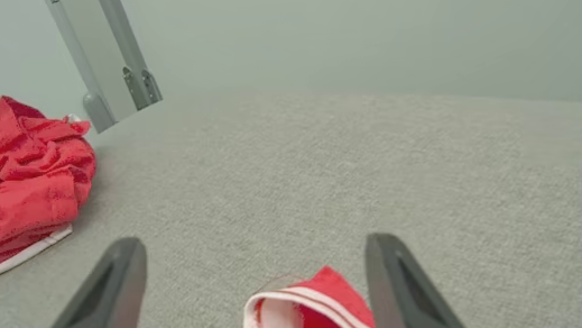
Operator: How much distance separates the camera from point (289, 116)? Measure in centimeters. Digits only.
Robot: 48.3
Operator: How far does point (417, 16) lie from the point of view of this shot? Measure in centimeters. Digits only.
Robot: 75.8
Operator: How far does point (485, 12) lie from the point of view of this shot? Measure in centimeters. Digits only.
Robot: 70.4
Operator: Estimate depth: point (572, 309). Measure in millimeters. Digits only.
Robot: 232
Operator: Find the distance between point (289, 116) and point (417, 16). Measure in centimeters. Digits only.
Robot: 35.4
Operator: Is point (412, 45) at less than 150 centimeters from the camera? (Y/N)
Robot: Y.
